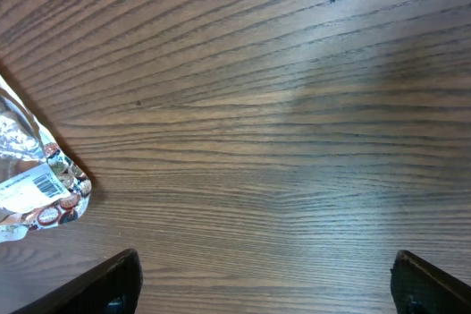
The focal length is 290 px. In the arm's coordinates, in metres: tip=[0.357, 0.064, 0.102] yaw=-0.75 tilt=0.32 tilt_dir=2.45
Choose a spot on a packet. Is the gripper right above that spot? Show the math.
Packet: at (36, 184)
Going straight down, the gripper lands at: (318, 143)
Offset right in the picture ≈ -0.250 m
Offset up in the picture ≈ -0.063 m
Picture right, in the arm's axes = (cos(yaw), sin(yaw)) = (cos(-0.75), sin(-0.75)) = (0.732, -0.682)
Picture up, in the arm's axes = (-sin(yaw), cos(yaw)) = (0.682, 0.732)
Move = offset right × picture right + offset up × picture up = -0.250 × (0.732, -0.682) + (-0.063) × (0.682, 0.732) = (-0.226, 0.124) m
New position = tip + move = (0.357, 0.064) + (-0.226, 0.124) = (0.131, 0.188) m
Length of the move = √((-0.226)² + 0.124²) = 0.258 m
Lined up (within 0.02 m)? 0.258 ≥ 0.02, so no
